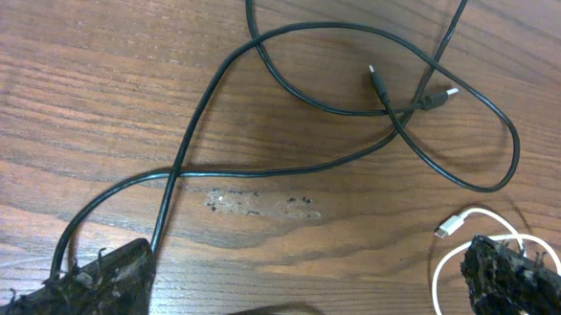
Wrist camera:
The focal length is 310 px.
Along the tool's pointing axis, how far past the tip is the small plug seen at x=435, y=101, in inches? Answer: approx. 7.2 in
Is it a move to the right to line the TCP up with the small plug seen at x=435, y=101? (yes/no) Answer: yes
